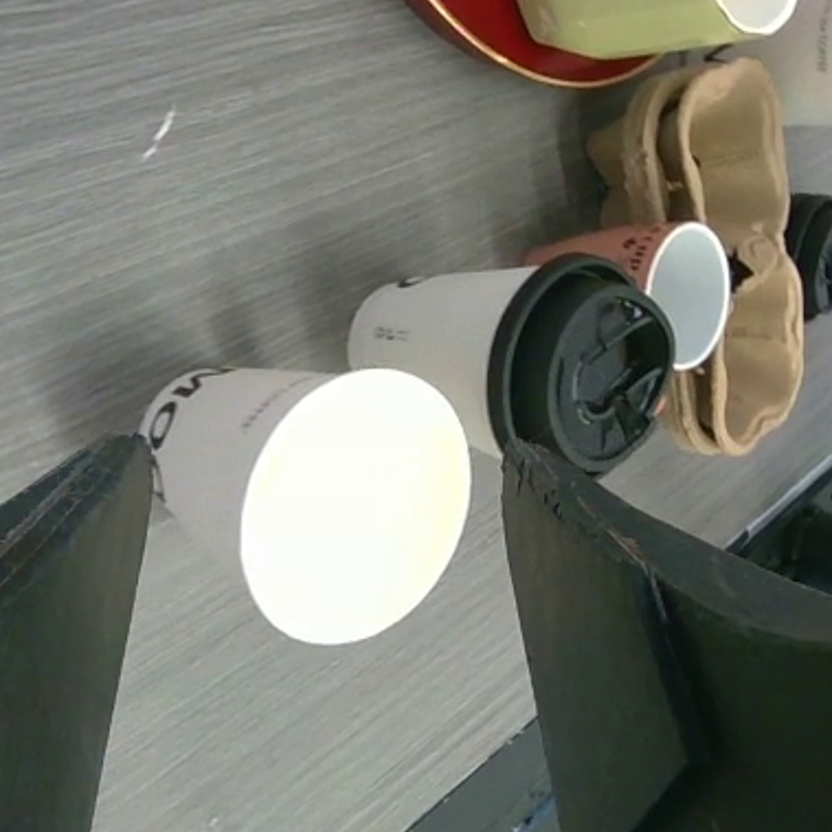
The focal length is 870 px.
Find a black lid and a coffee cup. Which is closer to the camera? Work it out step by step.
Black lid: pixel (819, 238), depth: about 55.5 cm
Coffee cup: pixel (319, 484), depth: about 26.2 cm
Depths: 26.2 < 55.5
Closer to the camera: coffee cup
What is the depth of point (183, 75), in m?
0.338
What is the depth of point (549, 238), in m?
0.471
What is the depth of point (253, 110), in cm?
35.7
